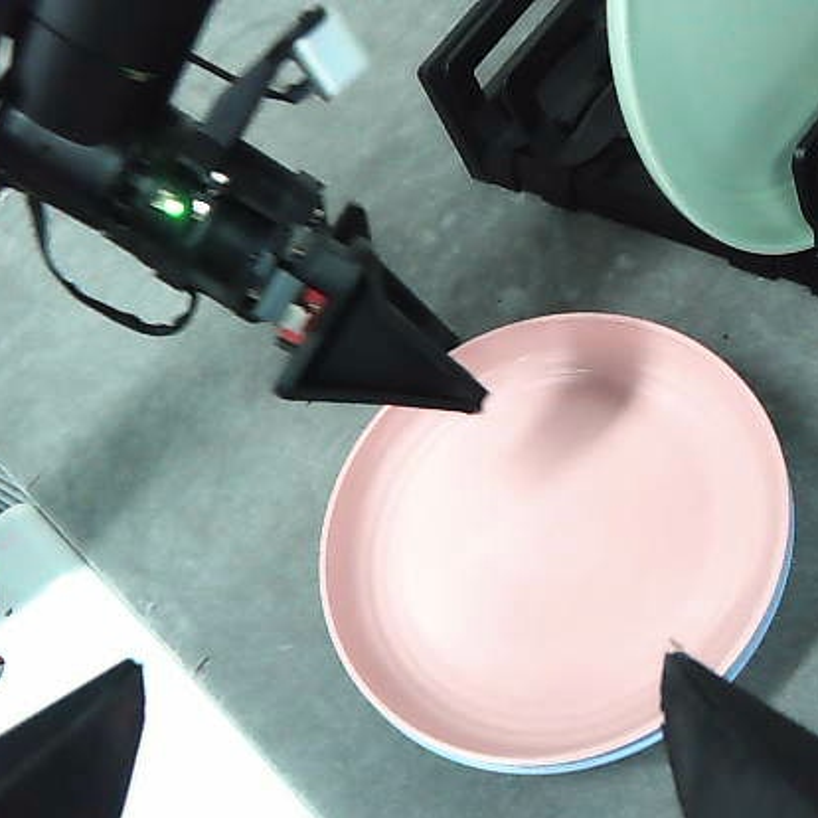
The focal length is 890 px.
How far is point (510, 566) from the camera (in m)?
0.393
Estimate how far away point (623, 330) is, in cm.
40.1
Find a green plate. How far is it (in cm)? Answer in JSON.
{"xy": [743, 101], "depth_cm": 36.5}
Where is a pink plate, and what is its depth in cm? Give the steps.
Location: (566, 556)
Edges: (367, 700), (749, 387)
Span in pixels = √((749 − 367)² + (700 − 387)²) = 494 px
Actual span ≈ 20.1 cm
Depth = focal length × actual span ÷ span in pixels = 890 × 20.1 ÷ 494 = 36.2 cm
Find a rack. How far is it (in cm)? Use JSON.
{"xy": [526, 89], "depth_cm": 46.5}
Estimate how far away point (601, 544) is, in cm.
37.8
